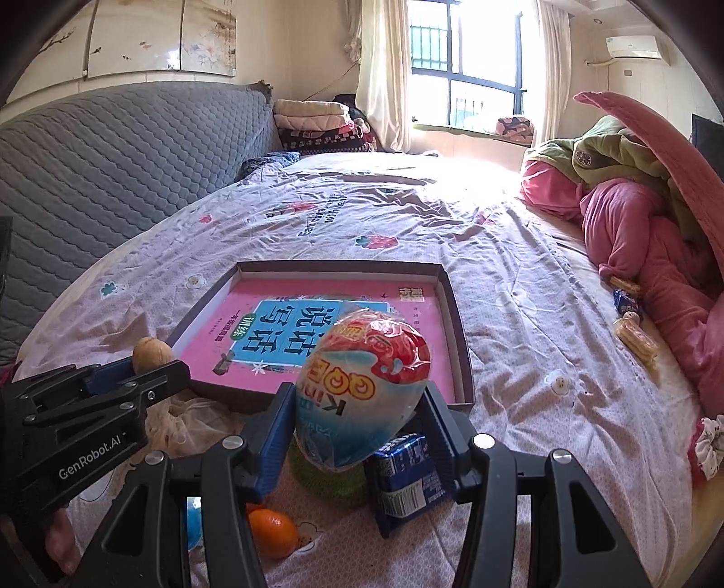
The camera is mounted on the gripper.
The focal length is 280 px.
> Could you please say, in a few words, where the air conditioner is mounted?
On the wall, right of the window
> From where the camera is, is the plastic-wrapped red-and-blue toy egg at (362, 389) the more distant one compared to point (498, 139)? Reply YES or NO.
NO
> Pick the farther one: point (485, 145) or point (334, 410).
point (485, 145)
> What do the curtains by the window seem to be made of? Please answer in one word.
Fabric
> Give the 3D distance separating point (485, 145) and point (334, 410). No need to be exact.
303 centimetres
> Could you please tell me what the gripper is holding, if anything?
The gripper is holding a shiny, egg-shaped package with a red top and a blue and white lower part.
